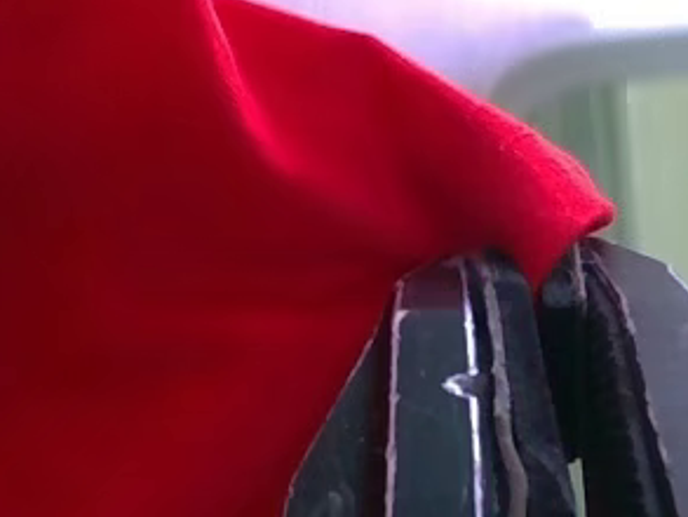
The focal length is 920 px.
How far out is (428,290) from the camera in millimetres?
80

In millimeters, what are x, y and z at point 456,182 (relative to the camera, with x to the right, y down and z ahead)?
(11, -8, 92)

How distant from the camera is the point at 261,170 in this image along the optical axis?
3.95 inches

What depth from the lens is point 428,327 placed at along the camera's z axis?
0.074 meters

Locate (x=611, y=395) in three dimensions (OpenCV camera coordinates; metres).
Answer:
(0.020, 0.010, 0.068)

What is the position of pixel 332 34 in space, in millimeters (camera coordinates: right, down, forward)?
(-1, -25, 103)

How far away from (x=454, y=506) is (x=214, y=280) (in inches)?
2.04

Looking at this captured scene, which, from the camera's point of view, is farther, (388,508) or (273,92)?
(273,92)

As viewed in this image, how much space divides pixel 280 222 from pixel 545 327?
3.4cm

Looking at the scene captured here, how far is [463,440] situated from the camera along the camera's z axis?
6.5cm

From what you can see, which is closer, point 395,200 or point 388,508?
point 388,508

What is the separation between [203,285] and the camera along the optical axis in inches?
4.18

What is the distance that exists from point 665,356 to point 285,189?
0.047 m

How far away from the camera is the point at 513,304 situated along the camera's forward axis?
7.8 centimetres

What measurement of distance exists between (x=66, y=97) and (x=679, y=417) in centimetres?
7.1

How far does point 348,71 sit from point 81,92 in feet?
0.094

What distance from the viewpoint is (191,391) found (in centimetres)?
10.6

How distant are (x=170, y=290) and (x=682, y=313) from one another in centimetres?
5.8

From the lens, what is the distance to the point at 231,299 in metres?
0.106

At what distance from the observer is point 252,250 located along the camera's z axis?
104 mm
